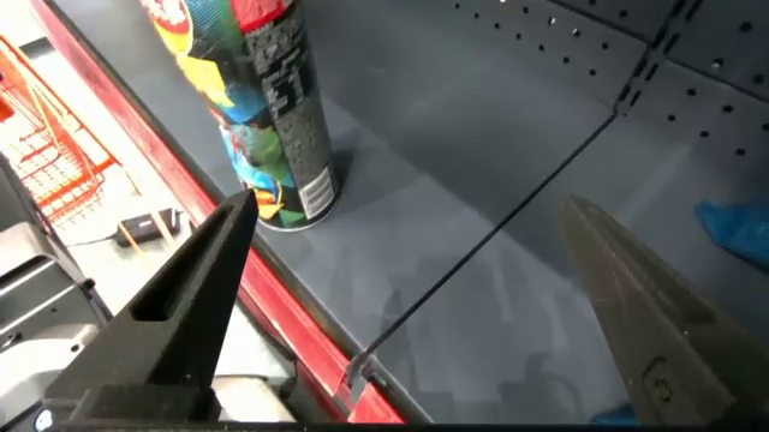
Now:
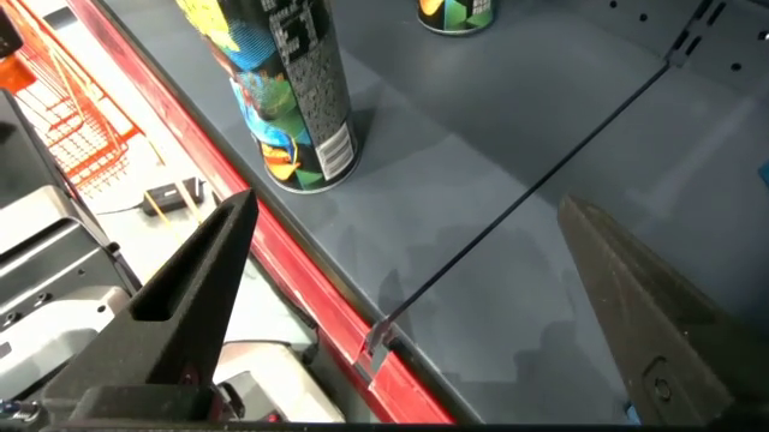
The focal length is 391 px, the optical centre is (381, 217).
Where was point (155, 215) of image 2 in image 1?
[129, 246]
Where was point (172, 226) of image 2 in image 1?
[146, 257]
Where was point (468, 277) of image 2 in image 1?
[441, 310]
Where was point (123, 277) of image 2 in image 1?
[98, 315]
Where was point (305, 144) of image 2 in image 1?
[289, 187]
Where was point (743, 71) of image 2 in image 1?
[677, 121]
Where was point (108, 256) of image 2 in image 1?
[83, 293]
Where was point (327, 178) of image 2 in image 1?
[309, 217]
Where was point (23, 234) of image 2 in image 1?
out of view
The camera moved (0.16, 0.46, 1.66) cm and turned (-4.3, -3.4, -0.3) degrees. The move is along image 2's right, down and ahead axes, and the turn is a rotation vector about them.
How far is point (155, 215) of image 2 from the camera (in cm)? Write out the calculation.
In image 1: (129, 246)
Lens distortion: small
Corrected for the turn = (129, 246) rotated by (4.3, 3.4, 0.3) degrees = (161, 215)
Shift in x = 161 − 155 = 6 px, too small to triangulate
Depth by eye ≈ 113.3 cm
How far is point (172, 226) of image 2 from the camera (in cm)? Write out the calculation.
In image 1: (146, 257)
Lens distortion: small
Corrected for the turn = (146, 257) rotated by (4.3, 3.4, 0.3) degrees = (177, 226)
Shift in x = 177 − 172 = 5 px, too small to triangulate
Depth by eye ≈ 112.1 cm
